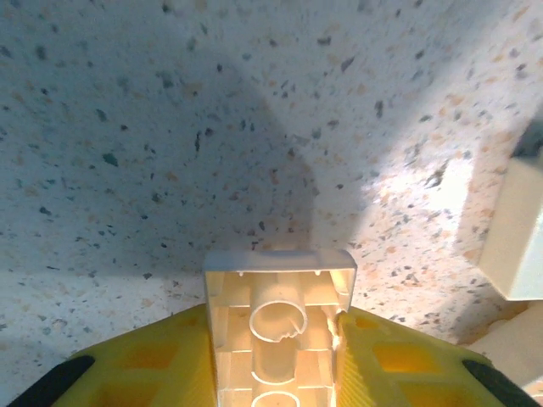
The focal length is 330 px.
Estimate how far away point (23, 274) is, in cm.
10.6
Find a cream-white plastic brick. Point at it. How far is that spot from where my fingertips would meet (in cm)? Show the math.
Where the fingertips would meet: pixel (275, 324), depth ~ 9.3 cm
Cream-white plastic brick: pixel (512, 256), depth ~ 9.0 cm
Ahead = object depth - fingertip depth = 9.0 - 9.3 = -0.3 cm
Right of the fingertips ~ 6.5 cm
Down from the fingertips ~ -1.9 cm
Straight-line distance = sqrt(ahead**2 + right**2 + down**2) = sqrt((-0.3)**2 + 6.5**2 + (-1.9)**2) = 6.8 cm
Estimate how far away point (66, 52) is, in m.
0.078
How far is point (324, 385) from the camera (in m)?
0.091
